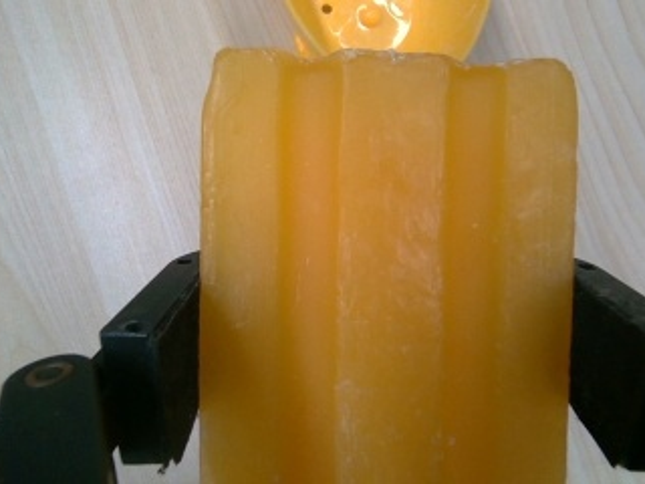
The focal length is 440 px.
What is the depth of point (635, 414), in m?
0.067
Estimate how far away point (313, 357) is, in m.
0.075
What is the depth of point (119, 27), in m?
0.189
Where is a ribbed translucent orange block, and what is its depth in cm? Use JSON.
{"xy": [390, 166], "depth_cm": 7.4}
